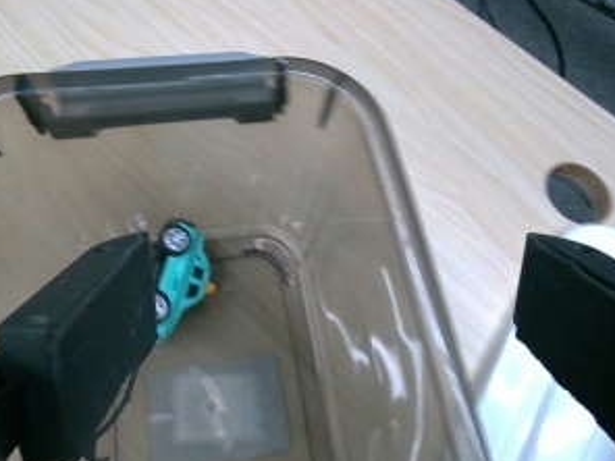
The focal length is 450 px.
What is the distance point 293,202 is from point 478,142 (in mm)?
161

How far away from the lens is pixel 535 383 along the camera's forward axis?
0.26 meters

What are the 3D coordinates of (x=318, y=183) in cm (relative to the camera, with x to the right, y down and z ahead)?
(0.5, -2.2, 21.6)

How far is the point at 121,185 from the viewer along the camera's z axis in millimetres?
221

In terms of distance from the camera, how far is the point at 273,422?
0.793 ft

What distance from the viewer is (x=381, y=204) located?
0.16 metres

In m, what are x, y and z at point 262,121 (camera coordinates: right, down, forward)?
(-0.019, -0.047, 0.193)

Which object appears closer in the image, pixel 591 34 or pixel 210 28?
pixel 210 28

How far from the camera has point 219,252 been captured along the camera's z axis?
27.2 centimetres

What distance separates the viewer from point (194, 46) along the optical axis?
0.33m

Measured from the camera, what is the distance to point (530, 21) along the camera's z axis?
128.9 cm

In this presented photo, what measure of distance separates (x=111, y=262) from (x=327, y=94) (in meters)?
0.12

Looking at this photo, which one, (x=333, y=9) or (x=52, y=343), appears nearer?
(x=52, y=343)

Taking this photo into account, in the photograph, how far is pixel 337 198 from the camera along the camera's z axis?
0.20 meters

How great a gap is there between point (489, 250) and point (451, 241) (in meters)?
0.03

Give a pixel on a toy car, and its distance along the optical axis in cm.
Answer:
(181, 277), 22.6 cm

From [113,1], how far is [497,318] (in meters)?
0.36

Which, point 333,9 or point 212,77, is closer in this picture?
point 212,77
